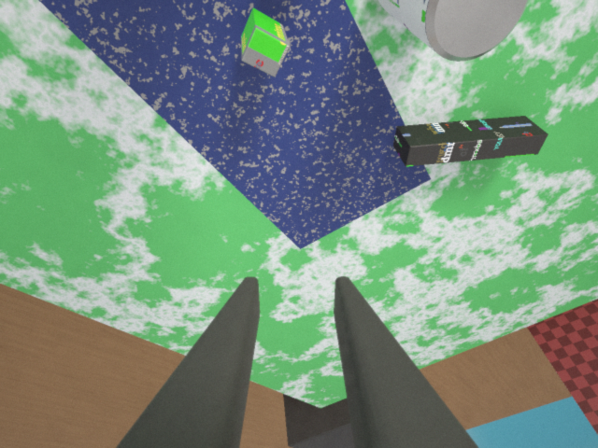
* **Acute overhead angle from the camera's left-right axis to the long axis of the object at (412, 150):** 1 deg
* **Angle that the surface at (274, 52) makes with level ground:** 0 deg
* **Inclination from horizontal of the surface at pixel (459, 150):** 0 deg
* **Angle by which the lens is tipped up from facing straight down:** 44 deg
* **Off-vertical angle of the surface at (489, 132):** 0 deg
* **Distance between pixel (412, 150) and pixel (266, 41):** 191 mm
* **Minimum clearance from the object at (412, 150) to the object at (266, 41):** 165 mm
